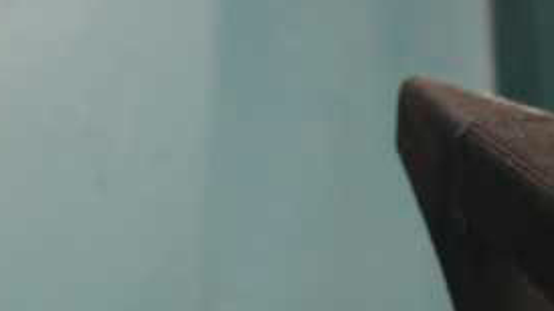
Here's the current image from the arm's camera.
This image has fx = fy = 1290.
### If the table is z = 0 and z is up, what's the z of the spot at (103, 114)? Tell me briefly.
It's 0.0 inches up.

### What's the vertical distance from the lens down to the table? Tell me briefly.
The camera is at 10.4 inches.

